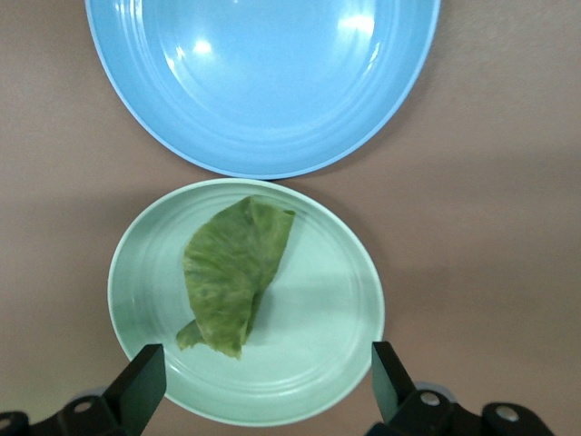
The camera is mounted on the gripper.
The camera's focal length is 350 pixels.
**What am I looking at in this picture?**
A robot gripper's two black fingers point toward a pale green plate holding a leafy green piece, with a larger blue plate next to it on a brownish surface.

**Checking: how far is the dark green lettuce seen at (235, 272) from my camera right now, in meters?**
Around 0.243 m.

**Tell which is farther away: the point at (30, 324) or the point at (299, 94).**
The point at (30, 324).

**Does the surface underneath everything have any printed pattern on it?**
No, it looks plain

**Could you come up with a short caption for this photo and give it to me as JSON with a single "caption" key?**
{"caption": "A green leaf on a pale green plate beside a blue plate"}

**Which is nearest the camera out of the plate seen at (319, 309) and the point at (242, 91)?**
The point at (242, 91).

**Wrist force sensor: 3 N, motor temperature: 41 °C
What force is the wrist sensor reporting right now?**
The wrist force sensor reads 3 N.

